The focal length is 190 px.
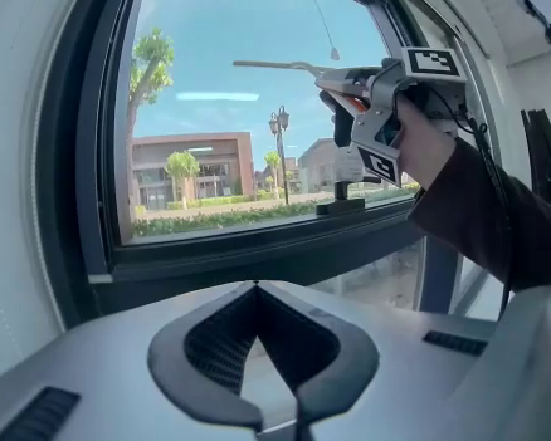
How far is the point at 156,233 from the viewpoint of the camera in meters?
0.266

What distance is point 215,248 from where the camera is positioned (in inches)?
9.96

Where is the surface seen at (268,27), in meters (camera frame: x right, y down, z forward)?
(-0.003, -0.471, 0.325)

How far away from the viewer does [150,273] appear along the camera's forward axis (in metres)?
0.207

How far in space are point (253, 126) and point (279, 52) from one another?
0.715 feet

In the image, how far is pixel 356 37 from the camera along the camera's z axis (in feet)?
1.413

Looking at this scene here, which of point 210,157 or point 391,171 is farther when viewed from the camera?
point 210,157

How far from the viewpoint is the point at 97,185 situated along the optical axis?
171mm

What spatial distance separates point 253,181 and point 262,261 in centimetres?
15.3

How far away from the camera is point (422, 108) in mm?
152

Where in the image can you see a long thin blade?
(293, 65)

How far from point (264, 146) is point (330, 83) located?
0.170m

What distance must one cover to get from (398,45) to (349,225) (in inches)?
26.35

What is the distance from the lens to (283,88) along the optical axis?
1.175 ft

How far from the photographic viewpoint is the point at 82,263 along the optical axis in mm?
172

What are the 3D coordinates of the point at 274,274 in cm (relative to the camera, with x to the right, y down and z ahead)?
(0.0, 8.1, 28.3)

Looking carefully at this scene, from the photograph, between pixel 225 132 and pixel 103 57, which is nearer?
pixel 103 57

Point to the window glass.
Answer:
[218, 122]
